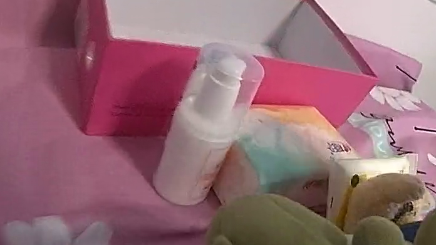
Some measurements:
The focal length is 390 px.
### Quick one: is the pump bottle at (x=205, y=135) under 2 cm wide?
No.

### What's the distance to the open pink box at (x=139, y=84) from the camera position? Round it.
26 cm.

### Please report the distance between the lens and the pump bottle at (x=205, y=135). Round it.
24 cm.

